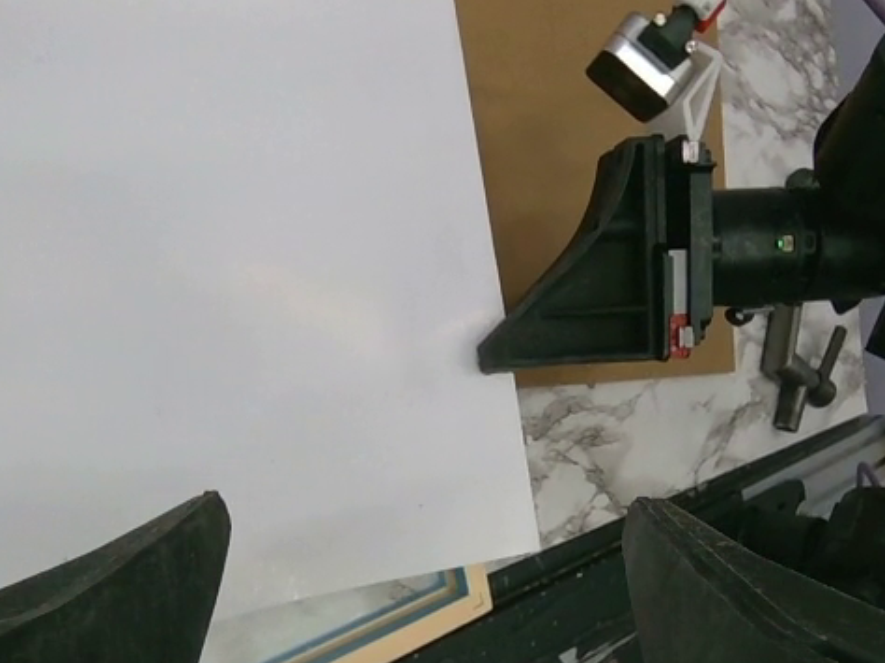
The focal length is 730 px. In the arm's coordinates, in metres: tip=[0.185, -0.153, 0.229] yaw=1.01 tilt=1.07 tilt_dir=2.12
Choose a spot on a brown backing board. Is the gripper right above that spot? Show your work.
Brown backing board: at (536, 23)
Spot straight below the gripper: (151, 481)
Gap right in the picture ≈ 0.236 m
Gap up in the picture ≈ 0.285 m
Picture right, in the arm's axes = (cos(yaw), sin(yaw)) = (cos(1.01), sin(1.01)) = (0.532, 0.847)
Picture up, in the arm's axes = (-sin(yaw), cos(yaw)) = (-0.847, 0.532)
Move = gap right × picture right + gap up × picture up = 0.236 × (0.532, 0.847) + 0.285 × (-0.847, 0.532) = (-0.116, 0.352) m
Goal = tip + move = (0.185, -0.153) + (-0.116, 0.352) = (0.069, 0.199) m
Length of the move = √((-0.116)² + 0.352²) = 0.371 m
Lined up (within 0.02 m)? 0.371 ≥ 0.02, so no
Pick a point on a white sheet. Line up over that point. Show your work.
White sheet: at (176, 260)
Spot straight below the gripper: (151, 481)
Gap right in the picture ≈ 0.009 m
Gap up in the picture ≈ 0.094 m
Picture right, in the arm's axes = (cos(yaw), sin(yaw)) = (cos(1.01), sin(1.01)) = (0.532, 0.847)
Picture up, in the arm's axes = (-sin(yaw), cos(yaw)) = (-0.847, 0.532)
Move = gap right × picture right + gap up × picture up = 0.009 × (0.532, 0.847) + 0.094 × (-0.847, 0.532) = (-0.075, 0.058) m
Goal = tip + move = (0.185, -0.153) + (-0.075, 0.058) = (0.110, -0.095) m
Length of the move = √((-0.075)² + 0.058²) = 0.095 m
Lined up already (within 0.02 m)? 0.095 ≥ 0.02, so no
